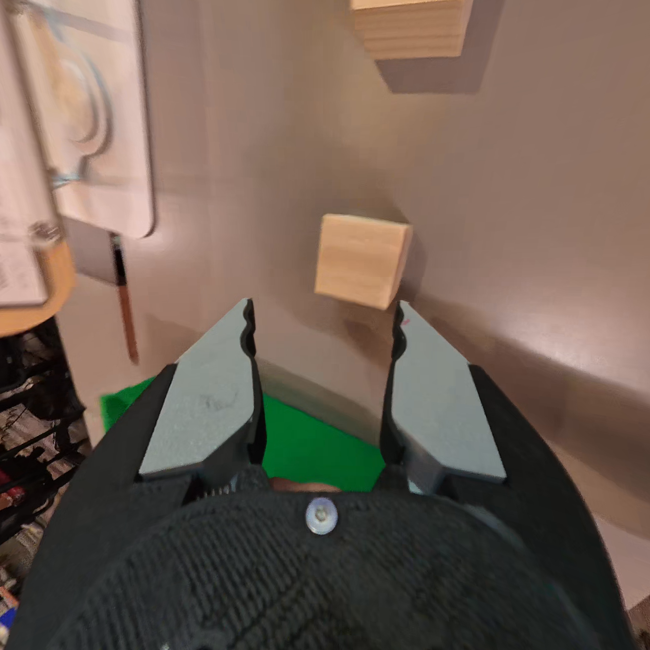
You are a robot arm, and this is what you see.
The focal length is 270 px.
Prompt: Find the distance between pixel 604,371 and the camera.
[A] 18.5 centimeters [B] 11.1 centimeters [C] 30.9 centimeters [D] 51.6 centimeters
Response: A

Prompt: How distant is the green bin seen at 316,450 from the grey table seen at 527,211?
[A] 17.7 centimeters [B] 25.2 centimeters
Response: B

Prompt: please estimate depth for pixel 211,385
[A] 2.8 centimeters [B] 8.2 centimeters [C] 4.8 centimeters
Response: B

